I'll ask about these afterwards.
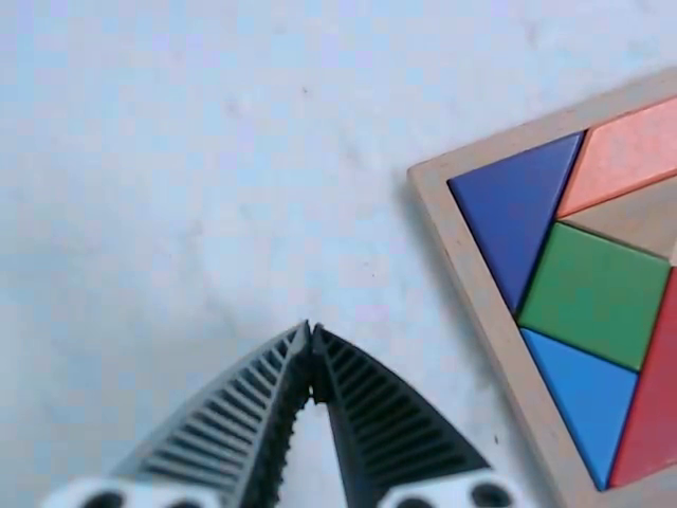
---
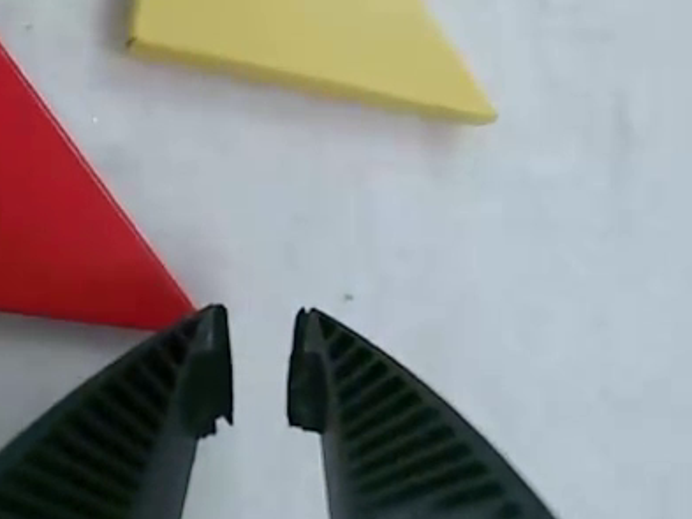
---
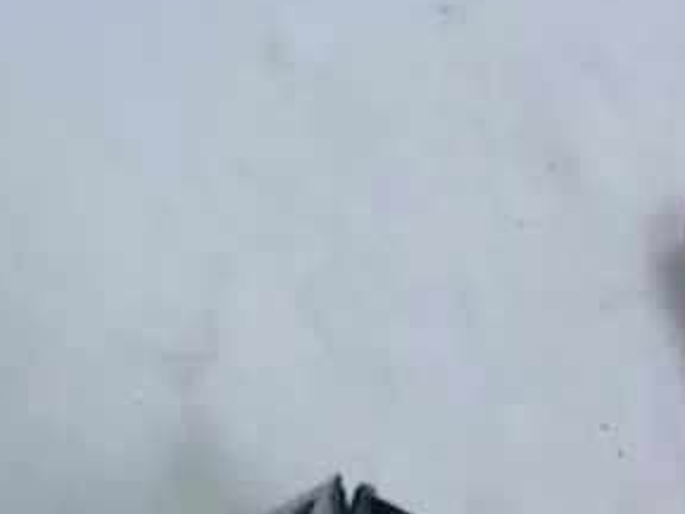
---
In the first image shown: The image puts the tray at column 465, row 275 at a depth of 14.7 cm.
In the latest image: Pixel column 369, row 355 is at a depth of 15.6 cm.
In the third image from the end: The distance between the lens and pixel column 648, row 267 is 14.4 cm.
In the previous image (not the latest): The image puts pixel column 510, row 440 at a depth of 16.6 cm.
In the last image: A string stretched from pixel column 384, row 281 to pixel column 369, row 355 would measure 1.1 cm.
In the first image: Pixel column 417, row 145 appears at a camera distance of 16.4 cm.
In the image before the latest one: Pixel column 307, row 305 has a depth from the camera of 15.2 cm.
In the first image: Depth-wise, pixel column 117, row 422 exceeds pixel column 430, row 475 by 7.2 cm.
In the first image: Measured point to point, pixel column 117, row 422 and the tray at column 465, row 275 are 12.0 cm apart.
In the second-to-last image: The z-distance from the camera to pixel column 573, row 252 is 17.1 cm.
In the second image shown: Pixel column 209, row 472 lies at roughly 14.5 cm from the camera.
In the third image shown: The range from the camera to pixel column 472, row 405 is 15.1 cm.
